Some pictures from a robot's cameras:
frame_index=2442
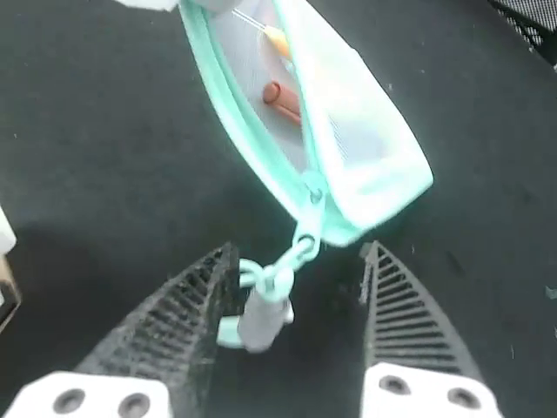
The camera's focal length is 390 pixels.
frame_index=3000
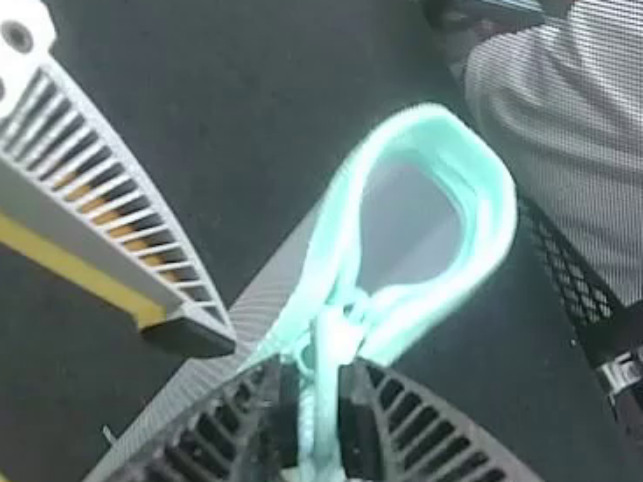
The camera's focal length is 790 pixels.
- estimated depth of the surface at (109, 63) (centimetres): 40.6
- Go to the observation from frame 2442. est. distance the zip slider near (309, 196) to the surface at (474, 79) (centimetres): 27.0
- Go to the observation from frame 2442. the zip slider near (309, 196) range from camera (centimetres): 14.7
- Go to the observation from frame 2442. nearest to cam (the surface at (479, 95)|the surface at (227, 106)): surface at (227, 106)
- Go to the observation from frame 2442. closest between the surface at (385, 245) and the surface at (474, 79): surface at (385, 245)
